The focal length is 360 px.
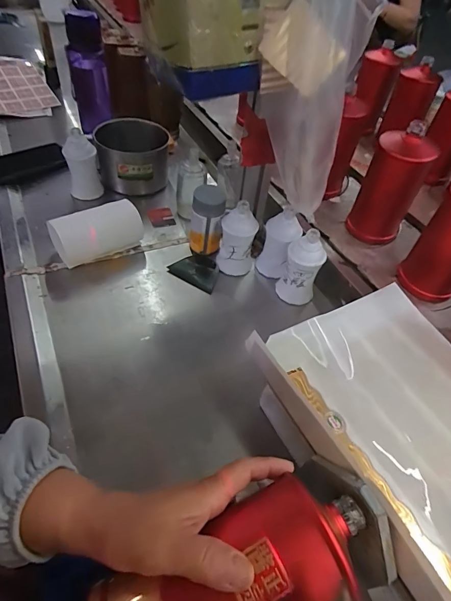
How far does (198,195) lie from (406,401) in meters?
0.389

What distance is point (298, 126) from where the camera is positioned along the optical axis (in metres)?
0.426

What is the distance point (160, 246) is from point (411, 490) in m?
0.488

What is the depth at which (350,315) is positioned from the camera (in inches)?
18.17

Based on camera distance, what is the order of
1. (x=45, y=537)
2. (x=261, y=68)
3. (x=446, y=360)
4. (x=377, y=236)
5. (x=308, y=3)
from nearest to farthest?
(x=45, y=537) < (x=308, y=3) < (x=261, y=68) < (x=446, y=360) < (x=377, y=236)

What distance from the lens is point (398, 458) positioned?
369 millimetres

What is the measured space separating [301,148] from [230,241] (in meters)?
0.173

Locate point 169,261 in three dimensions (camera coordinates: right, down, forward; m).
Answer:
(-0.092, -0.064, 0.598)

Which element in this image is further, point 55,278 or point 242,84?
point 55,278

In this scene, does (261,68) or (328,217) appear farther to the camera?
(328,217)

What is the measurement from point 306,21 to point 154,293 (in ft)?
1.244

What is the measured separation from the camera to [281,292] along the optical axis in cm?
56.6

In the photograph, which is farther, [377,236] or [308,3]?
[377,236]

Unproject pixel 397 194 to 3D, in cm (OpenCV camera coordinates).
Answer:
(27.1, -16.7, 56.8)

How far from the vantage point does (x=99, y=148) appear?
666 millimetres

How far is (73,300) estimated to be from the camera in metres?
0.546

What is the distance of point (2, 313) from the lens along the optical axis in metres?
1.144

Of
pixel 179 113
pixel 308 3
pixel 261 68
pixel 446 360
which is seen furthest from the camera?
pixel 179 113

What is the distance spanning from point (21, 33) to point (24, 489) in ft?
5.551

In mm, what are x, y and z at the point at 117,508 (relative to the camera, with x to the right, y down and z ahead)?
(-74, 143, 248)

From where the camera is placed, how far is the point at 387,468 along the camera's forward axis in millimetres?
361

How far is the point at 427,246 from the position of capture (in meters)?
0.537

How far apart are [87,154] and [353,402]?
578 millimetres
